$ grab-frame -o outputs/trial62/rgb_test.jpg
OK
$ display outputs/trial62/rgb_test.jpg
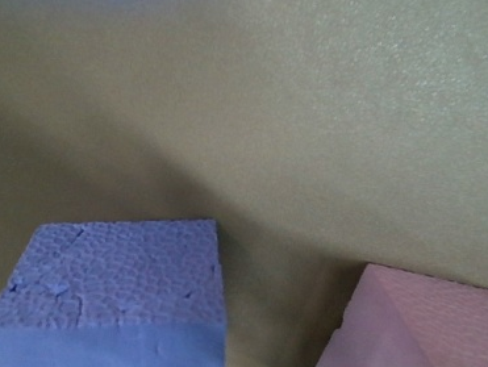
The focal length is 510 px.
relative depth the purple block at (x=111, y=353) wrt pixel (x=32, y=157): -3.8cm
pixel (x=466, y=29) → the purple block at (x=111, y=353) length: 13.6cm
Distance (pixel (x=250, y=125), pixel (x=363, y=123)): 3.6cm
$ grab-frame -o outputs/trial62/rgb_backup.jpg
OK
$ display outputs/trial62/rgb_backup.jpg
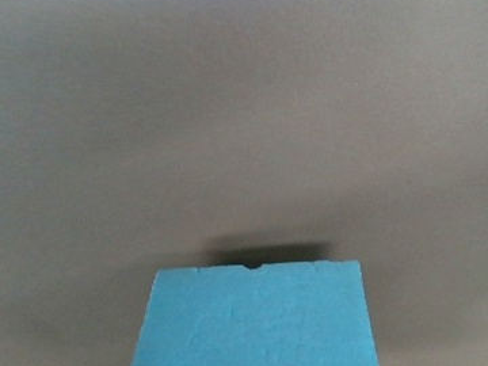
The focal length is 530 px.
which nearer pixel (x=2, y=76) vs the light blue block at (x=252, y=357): The light blue block at (x=252, y=357)
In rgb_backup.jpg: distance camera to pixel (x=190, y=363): 13.2cm
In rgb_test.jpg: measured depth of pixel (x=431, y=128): 17.0cm
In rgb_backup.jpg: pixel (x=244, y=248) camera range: 17.8cm
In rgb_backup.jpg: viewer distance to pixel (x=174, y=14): 14.2cm
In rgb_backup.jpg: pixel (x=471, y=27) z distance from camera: 14.0cm
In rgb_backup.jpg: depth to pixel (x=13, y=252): 18.2cm
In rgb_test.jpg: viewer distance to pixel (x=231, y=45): 15.3cm
